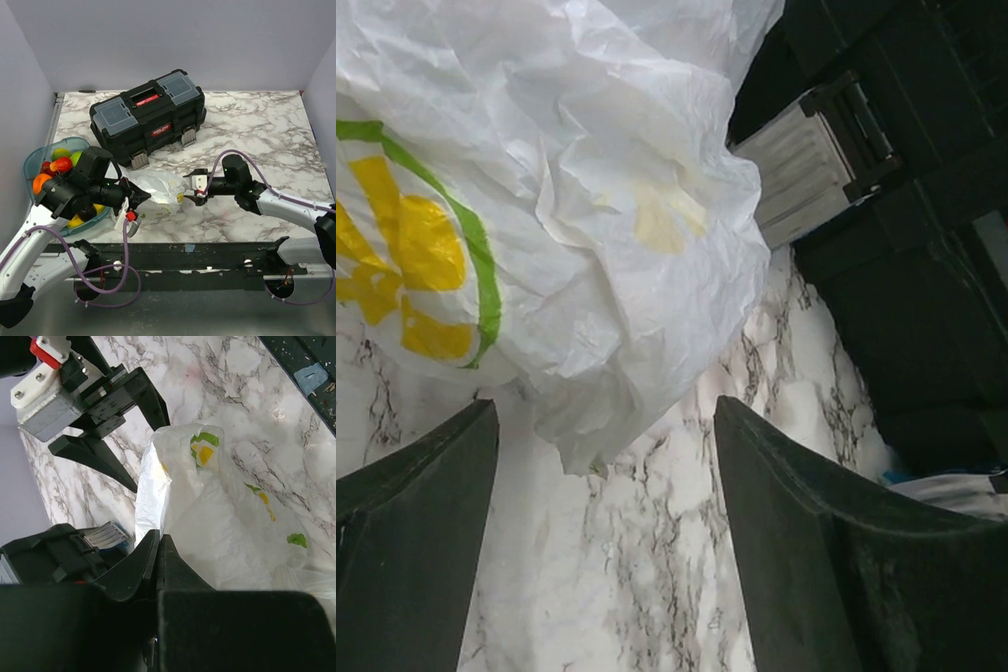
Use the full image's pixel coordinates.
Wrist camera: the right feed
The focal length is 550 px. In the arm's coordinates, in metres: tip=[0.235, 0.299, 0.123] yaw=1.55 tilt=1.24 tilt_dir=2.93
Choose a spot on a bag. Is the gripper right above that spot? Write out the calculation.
Bag: pixel (525, 210)
Where the gripper would land: (604, 411)
Error right in the image ≈ -0.040 m
Error up in the image ≈ 0.024 m
Image right, in the arm's axes = (cos(yaw), sin(yaw)) = (cos(1.55), sin(1.55)) = (0.021, 1.000)
Image up, in the arm's axes = (-sin(yaw), cos(yaw)) = (-1.000, 0.021)
Move = error right · image right + error up · image up = -0.040 · (0.021, 1.000) + 0.024 · (-1.000, 0.021) = (-0.025, -0.039) m
New position = tip + move = (0.235, 0.299) + (-0.025, -0.039) = (0.210, 0.260) m
Distance to move = √((-0.025)² + (-0.039)²) = 0.046 m
Lined up (within 0.02 m)? 0.046 ≥ 0.02, so no
